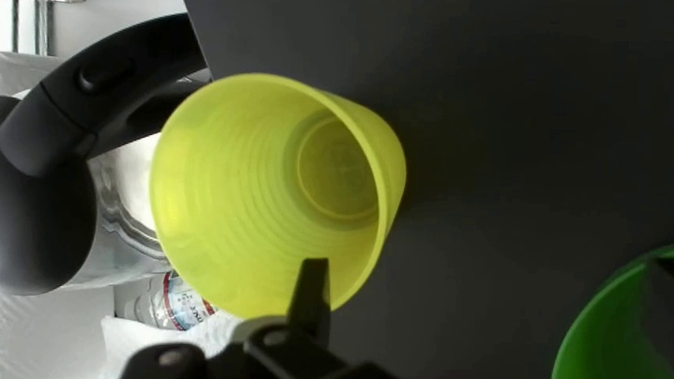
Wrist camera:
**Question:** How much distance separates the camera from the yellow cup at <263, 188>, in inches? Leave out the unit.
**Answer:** 9.3

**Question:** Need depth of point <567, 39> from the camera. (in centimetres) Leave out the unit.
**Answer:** 22.0

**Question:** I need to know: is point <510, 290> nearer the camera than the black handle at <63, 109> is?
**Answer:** yes

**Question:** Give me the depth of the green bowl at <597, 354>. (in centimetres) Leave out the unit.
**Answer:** 22.5

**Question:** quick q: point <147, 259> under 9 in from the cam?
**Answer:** no

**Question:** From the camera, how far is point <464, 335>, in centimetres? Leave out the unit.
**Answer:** 25.1

